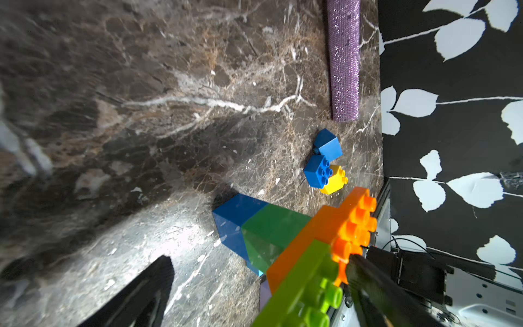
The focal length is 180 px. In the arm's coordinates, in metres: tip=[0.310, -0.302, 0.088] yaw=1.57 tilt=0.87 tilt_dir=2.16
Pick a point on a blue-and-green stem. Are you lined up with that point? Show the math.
Blue-and-green stem: pixel (254, 226)
Spot straight below the gripper: (256, 262)
Offset right in the image ≈ 0.022 m
Offset up in the image ≈ 0.005 m
Image right, in the arm's axes = (cos(yaw), sin(yaw)) = (cos(1.57), sin(1.57)) = (0.001, 1.000)
Image up, in the arm's axes = (-sin(yaw), cos(yaw)) = (-1.000, 0.001)
Move = offset right × image right + offset up × image up = 0.022 × (0.001, 1.000) + 0.005 × (-1.000, 0.001) = (-0.005, 0.022) m
Target = tip + move = (0.310, -0.302) + (-0.005, 0.022) = (0.305, -0.280) m
Length of the move = √((-0.005)² + 0.022²) = 0.023 m
Lined up (within 0.02 m)? 0.023 ≥ 0.02, so no
